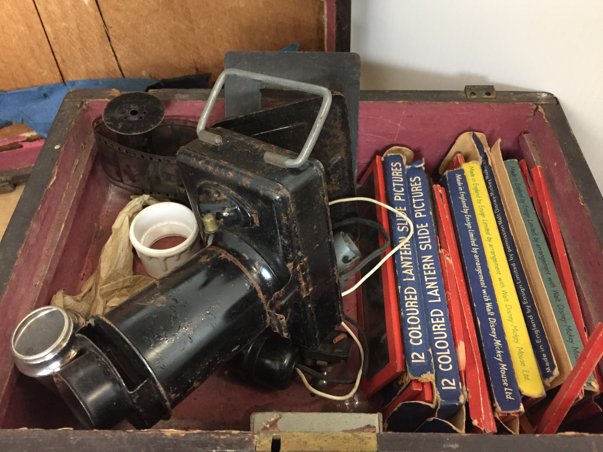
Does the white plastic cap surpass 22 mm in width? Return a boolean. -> true
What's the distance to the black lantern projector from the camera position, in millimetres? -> Its depth is about 319 mm.
